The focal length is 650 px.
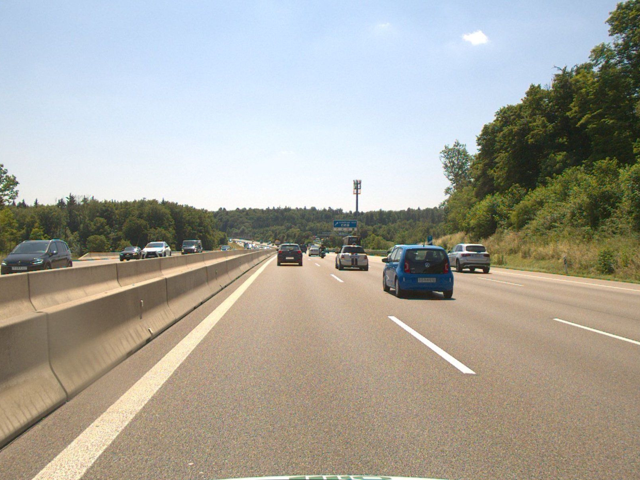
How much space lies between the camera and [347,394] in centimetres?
659

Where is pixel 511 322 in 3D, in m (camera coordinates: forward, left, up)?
(12.73, -3.73, -1.54)

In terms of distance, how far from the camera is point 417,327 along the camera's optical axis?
11.7 m

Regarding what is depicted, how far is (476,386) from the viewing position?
23.1 feet

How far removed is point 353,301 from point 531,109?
5987cm

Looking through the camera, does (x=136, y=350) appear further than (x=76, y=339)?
Yes

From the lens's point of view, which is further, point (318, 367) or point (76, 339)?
point (318, 367)

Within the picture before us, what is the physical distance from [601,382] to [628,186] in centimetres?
3624

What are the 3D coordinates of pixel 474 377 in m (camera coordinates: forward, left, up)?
(7.46, -1.77, -1.50)

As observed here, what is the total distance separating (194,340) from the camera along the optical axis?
32.7ft

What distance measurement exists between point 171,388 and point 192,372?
84 centimetres

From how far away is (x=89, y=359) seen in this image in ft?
22.6

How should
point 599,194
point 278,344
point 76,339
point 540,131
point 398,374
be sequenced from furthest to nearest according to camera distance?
1. point 540,131
2. point 599,194
3. point 278,344
4. point 398,374
5. point 76,339

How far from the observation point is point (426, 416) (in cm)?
574

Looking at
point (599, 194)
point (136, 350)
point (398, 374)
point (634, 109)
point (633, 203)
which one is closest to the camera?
point (398, 374)

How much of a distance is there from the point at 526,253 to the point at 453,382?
4896 centimetres

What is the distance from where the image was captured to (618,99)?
2403 inches

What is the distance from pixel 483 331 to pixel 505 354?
7.73 feet

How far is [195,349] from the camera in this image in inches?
358

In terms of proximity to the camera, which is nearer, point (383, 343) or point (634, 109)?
point (383, 343)

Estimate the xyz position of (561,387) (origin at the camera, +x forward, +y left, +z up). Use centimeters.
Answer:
(706, -261, -152)

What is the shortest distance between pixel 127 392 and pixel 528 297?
1479 cm

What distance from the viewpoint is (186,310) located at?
42.9ft
